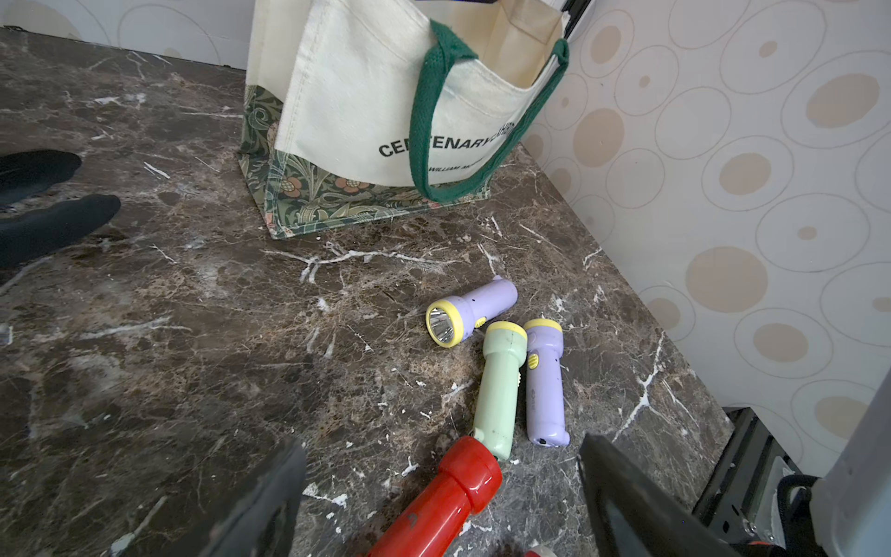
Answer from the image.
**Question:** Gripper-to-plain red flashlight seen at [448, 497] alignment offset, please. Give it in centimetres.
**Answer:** right 0.5 cm / down 14.5 cm

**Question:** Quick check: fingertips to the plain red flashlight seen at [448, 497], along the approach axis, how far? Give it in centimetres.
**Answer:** ~7.2 cm

